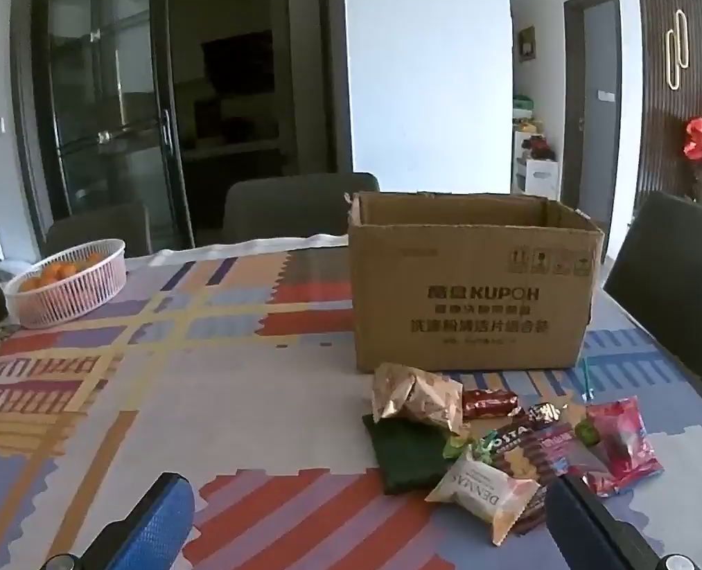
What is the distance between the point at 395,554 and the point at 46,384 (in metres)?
0.474

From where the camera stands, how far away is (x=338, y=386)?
1.317 ft

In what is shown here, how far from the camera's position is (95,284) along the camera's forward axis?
629mm

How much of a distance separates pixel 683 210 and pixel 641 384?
61.6cm

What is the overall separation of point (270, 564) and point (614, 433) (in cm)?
27.1

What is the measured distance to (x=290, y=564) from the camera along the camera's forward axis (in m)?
0.226

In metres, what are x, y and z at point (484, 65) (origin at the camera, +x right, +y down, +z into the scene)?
(0.475, -0.836, 1.384)

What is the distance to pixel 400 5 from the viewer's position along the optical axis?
1308 millimetres

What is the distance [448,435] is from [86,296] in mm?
613

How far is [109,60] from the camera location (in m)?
1.492

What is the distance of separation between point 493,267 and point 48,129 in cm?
213.6

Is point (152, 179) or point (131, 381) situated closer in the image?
point (131, 381)

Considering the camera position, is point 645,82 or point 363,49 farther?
point 645,82

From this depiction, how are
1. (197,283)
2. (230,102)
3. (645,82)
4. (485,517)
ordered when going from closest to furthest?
1. (485,517)
2. (197,283)
3. (645,82)
4. (230,102)

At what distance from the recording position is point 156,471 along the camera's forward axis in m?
0.304

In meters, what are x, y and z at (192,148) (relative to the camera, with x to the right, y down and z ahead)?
(-1.141, -1.022, 2.848)

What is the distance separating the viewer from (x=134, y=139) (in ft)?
5.406

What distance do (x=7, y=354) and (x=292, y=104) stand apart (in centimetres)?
148.7

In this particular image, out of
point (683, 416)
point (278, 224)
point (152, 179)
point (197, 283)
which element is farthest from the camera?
point (152, 179)

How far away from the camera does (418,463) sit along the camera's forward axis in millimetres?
290

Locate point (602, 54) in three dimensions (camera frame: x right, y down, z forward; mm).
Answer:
(1977, -1995, 2676)

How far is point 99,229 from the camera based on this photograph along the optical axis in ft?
3.076
